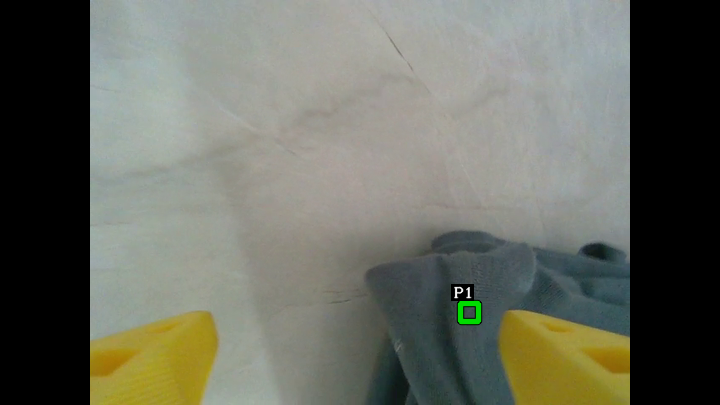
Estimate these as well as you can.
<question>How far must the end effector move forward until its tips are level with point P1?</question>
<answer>0.020 m forward.</answer>
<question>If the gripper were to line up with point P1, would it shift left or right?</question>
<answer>For point P1, it's right.</answer>
